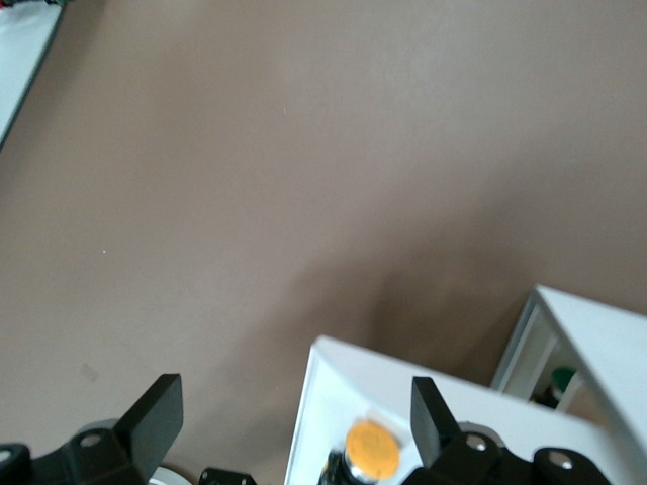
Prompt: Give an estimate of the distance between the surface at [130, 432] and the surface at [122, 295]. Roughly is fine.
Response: Approximately 50 cm.

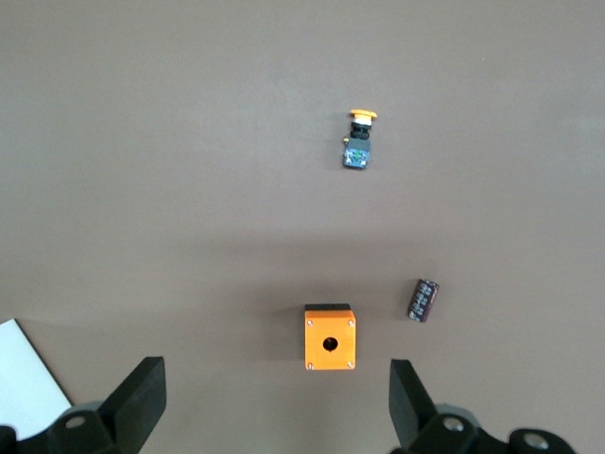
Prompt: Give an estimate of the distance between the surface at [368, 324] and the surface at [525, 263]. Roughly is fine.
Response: Approximately 26 cm.

